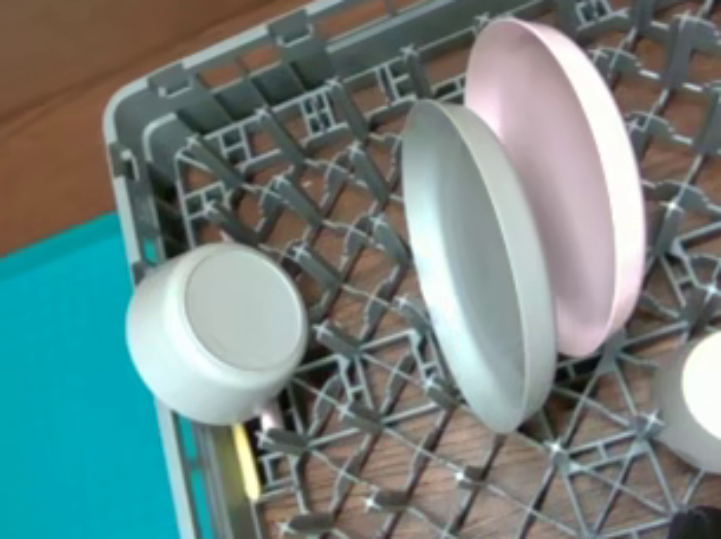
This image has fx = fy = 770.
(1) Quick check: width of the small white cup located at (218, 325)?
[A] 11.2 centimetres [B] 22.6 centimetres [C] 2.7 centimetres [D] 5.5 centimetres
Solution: A
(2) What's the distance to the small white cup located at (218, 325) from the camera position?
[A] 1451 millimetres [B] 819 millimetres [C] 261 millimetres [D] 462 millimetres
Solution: D
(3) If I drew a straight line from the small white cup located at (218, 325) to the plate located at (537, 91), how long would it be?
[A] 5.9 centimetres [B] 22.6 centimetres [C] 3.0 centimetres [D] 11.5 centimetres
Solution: B
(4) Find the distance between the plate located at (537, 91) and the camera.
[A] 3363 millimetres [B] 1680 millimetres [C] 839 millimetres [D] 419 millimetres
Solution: D
